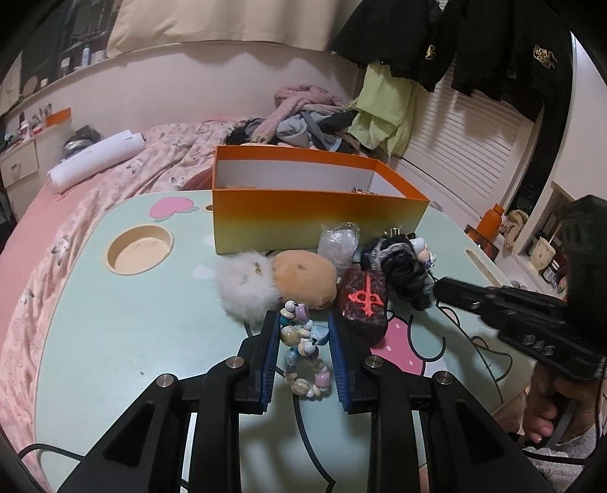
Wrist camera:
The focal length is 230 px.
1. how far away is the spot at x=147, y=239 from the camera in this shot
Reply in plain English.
The distance from the camera to the spot at x=147, y=239 is 202 millimeters.
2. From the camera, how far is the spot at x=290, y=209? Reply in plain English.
In this image, the depth of the spot at x=290, y=209 is roughly 195 millimeters.
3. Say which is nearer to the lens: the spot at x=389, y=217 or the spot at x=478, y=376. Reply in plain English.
The spot at x=389, y=217 and the spot at x=478, y=376 differ in depth, and the closer of them is the spot at x=478, y=376.
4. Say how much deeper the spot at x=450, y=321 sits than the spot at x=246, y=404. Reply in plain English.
Measured from the camera, the spot at x=450, y=321 sits behind the spot at x=246, y=404 by 127 millimeters.
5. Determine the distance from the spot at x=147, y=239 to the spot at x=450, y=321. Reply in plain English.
The segment joining the spot at x=147, y=239 and the spot at x=450, y=321 has a length of 312 millimeters.
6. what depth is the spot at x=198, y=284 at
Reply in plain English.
The camera is separated from the spot at x=198, y=284 by 174 millimeters.
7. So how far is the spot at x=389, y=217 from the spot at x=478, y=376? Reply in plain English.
The real-world distance between the spot at x=389, y=217 and the spot at x=478, y=376 is approximately 187 millimeters.
